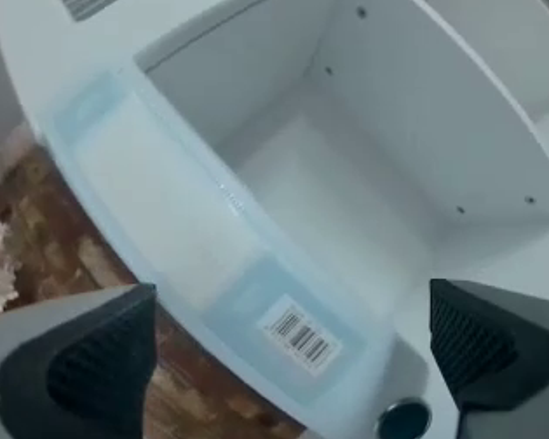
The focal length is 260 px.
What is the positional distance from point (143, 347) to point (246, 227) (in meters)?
0.075

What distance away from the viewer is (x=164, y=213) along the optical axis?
0.468ft

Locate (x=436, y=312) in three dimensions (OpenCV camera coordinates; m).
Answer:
(0.069, 0.044, 0.104)

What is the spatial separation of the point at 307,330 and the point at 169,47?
19.2 centimetres

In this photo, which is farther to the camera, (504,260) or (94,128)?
(504,260)

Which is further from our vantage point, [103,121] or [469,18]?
[469,18]

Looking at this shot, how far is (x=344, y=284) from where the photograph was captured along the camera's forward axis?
1.322 feet

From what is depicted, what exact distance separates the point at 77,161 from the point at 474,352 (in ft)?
0.711

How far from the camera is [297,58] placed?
0.999ft

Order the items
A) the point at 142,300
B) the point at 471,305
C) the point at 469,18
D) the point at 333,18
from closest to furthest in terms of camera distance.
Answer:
the point at 471,305, the point at 142,300, the point at 333,18, the point at 469,18

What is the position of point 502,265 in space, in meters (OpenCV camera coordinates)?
(0.278, 0.072, 0.264)

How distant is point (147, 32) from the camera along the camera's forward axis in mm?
130

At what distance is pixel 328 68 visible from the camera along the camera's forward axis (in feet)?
1.127

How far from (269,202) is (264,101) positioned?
0.153 m

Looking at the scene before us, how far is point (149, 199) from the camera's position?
14.2 centimetres

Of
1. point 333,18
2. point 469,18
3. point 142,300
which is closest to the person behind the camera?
point 142,300

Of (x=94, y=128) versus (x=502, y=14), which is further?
(x=502, y=14)

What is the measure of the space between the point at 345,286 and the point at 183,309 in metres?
0.309

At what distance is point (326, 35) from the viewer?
29.1 cm

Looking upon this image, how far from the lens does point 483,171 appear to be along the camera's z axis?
272mm

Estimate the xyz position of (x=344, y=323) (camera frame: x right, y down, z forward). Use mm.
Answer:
(38, 60, 148)

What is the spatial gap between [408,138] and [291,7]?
0.245 m

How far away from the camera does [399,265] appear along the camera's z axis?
0.411 m
